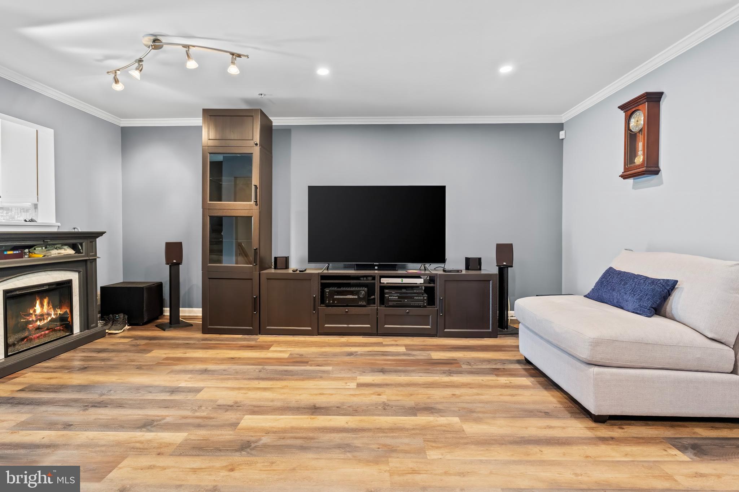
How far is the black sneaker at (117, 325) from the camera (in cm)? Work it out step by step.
Opposite edges: (104, 318), (127, 318)
Physical span parallel to the image plane ≈ 24.9 cm
Span in the image = 127 - 104 = 23 px
Focal length ≈ 330 px
Depth = focal length × physical span / span in the image = 330 × 24.9 / 23 = 357.3 cm
